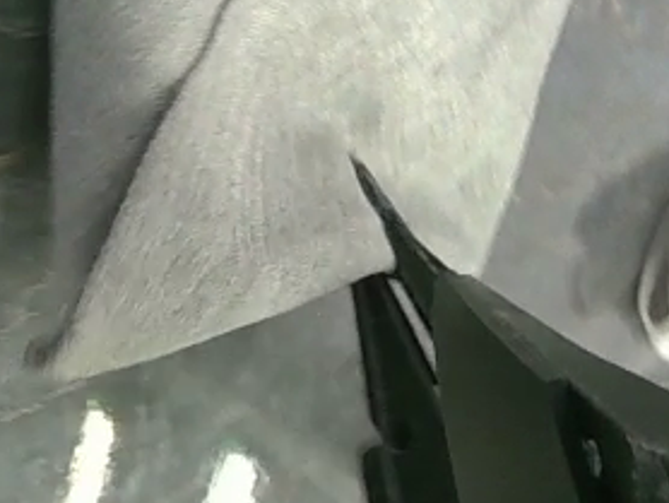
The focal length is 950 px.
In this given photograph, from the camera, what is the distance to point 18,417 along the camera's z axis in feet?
0.72

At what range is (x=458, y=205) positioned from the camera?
312 mm

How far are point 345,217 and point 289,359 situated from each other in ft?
0.26

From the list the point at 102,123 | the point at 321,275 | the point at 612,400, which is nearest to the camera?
the point at 612,400

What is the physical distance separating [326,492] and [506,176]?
0.463ft

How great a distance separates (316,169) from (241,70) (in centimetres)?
4.0

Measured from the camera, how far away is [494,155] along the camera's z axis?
0.32 metres

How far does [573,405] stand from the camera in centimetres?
9.9

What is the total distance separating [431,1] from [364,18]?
1.19 inches

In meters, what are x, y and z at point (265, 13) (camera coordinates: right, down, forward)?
(-0.016, -0.054, 0.211)

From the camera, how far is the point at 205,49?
19.9 centimetres

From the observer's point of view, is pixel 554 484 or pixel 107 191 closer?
pixel 554 484

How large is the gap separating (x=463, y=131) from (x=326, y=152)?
70 millimetres

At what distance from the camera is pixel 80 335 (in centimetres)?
20.3

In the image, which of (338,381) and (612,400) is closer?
(612,400)

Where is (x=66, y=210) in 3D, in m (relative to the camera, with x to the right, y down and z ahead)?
(-0.057, -0.009, 0.194)

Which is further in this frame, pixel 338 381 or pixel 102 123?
pixel 338 381

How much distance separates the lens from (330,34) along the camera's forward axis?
0.23 m

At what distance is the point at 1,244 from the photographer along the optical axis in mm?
192

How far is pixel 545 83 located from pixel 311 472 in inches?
6.91

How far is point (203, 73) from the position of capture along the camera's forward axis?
7.86 inches

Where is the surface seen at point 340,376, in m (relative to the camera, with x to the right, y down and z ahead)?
(0.001, 0.044, 0.345)

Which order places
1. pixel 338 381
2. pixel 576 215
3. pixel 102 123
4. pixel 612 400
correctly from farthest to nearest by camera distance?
pixel 576 215
pixel 338 381
pixel 102 123
pixel 612 400
